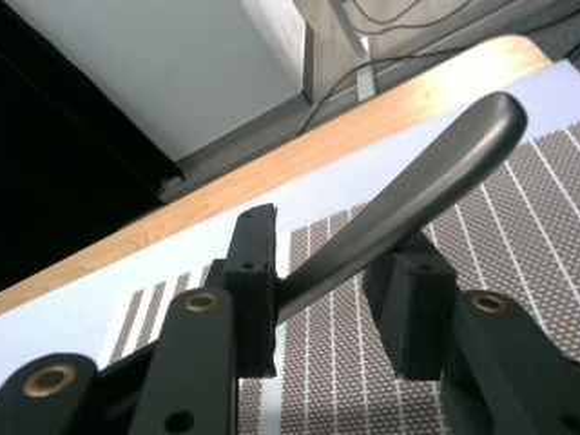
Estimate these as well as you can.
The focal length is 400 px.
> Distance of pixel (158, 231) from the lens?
0.37 m.
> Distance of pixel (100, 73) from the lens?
1.68 m.
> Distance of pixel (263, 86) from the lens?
1.72 m.
